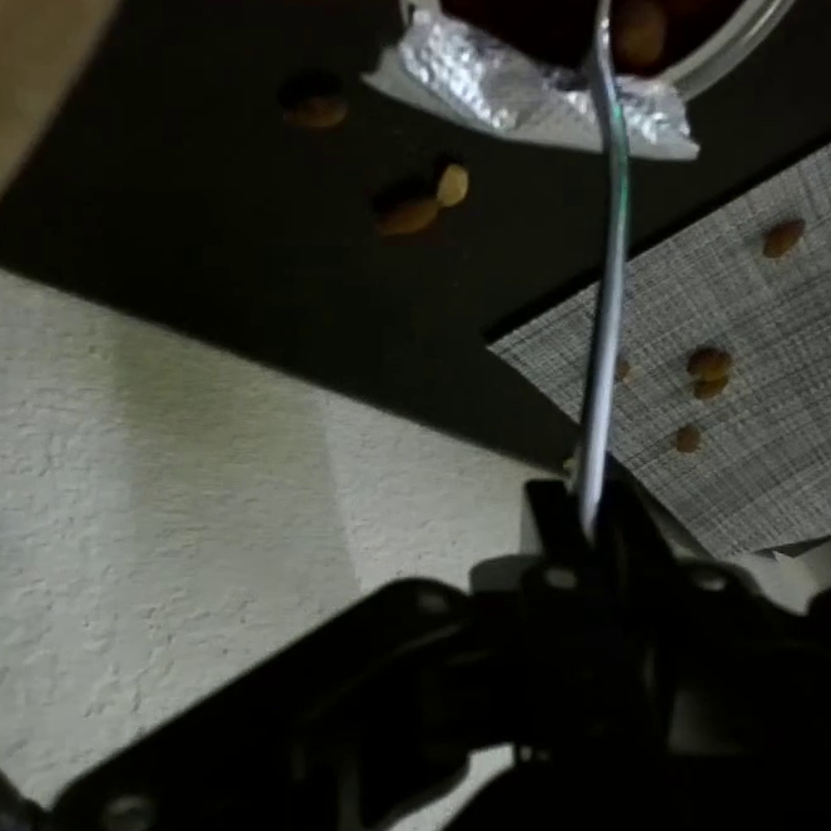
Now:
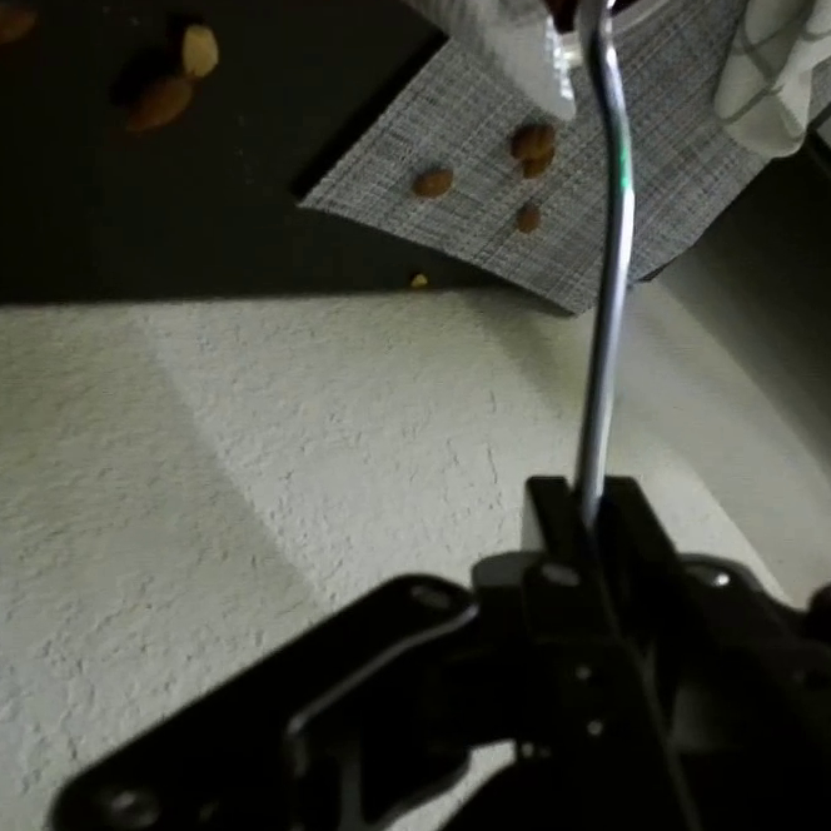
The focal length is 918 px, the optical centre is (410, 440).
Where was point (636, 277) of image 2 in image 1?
[780, 541]
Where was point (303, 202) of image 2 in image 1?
[491, 346]
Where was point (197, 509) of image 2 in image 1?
[312, 563]
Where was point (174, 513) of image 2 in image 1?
[292, 558]
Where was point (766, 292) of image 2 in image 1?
out of view
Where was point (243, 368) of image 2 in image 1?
[392, 472]
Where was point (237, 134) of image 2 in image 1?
[456, 267]
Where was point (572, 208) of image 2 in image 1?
[732, 446]
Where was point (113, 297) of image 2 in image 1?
[308, 374]
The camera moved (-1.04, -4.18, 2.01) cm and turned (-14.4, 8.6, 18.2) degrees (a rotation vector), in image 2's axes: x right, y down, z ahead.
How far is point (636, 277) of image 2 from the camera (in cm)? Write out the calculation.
In image 1: (780, 541)
Lens distortion: small
With the camera's turn undone = (780, 541) rotated by (14.4, -8.6, -18.2) degrees = (611, 217)
Parallax in y = 217 - 277 = -60 px
Pixels from centre = 217 - 440 = -223 px
Depth = (focal length × move down - pixels from centre × move ahead) / parallax = (918 × (-4.18) - (-223) × 2.01) / (-60) = (-3837.24 - (-448.23)) / (-60) = -3389.01 / (-60) = 56.5 cm
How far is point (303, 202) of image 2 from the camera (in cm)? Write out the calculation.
In image 1: (491, 346)
Lens distortion: small
With the camera's turn undone = (491, 346) rotated by (14.4, -8.6, -18.2) degrees = (282, 105)
Parallax in y = 105 - 202 = -97 px
Pixels from centre = 105 - 440 = -335 px
Depth = (focal length × move down - pixels from centre × move ahead) / parallax = (918 × (-4.18) - (-335) × 2.01) / (-97) = (-3837.24 - (-673.35)) / (-97) = -3163.89 / (-97) = 32.6 cm
